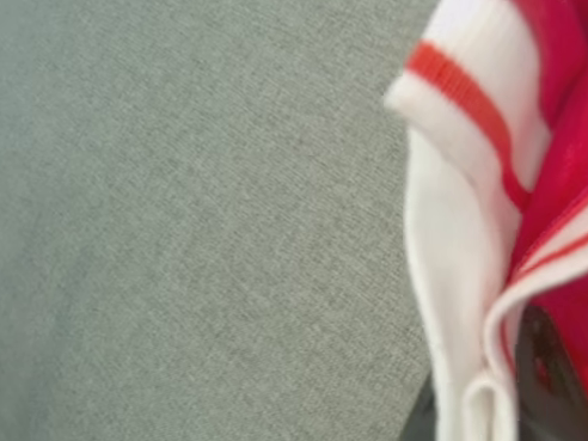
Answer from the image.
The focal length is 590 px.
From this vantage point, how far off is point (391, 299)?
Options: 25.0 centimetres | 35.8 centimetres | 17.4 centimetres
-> 17.4 centimetres
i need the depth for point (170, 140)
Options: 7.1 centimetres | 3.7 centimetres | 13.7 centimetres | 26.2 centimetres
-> 26.2 centimetres
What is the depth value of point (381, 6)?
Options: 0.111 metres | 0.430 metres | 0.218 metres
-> 0.218 metres
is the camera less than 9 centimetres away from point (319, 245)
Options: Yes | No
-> No
